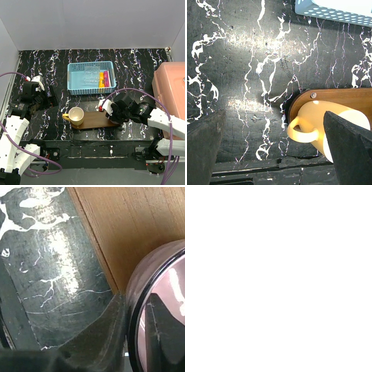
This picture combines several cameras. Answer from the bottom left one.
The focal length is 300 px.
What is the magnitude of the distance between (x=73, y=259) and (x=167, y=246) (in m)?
0.085

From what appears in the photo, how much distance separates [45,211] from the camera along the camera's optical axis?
0.227 metres

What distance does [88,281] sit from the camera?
242 millimetres

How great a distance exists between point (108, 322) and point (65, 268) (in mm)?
142

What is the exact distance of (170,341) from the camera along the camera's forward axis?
8.3 centimetres

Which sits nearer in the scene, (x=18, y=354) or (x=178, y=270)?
(x=18, y=354)

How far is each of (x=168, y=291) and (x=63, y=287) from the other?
9.1 centimetres

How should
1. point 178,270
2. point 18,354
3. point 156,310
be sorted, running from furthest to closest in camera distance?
point 178,270, point 156,310, point 18,354

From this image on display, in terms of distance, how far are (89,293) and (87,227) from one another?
0.062 m

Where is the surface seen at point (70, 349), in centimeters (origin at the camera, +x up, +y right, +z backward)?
(-1.8, -0.5, -8.2)

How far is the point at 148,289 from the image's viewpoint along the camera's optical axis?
0.120m

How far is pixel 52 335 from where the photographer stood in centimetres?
25.8

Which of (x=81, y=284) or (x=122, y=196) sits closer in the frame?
(x=122, y=196)

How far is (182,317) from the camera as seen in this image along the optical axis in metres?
0.190

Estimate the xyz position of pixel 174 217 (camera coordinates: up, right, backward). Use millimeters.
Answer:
(43, 56, -196)

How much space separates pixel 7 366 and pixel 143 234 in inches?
6.95

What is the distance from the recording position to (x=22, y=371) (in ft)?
0.114

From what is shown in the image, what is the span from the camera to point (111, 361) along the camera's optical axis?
7.7 centimetres

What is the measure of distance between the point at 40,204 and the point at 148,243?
0.085 m

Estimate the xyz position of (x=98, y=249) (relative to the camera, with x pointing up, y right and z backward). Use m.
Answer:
(0.021, 0.005, -0.207)

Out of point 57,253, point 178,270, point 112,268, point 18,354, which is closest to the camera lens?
point 18,354

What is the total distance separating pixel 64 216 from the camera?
228 millimetres
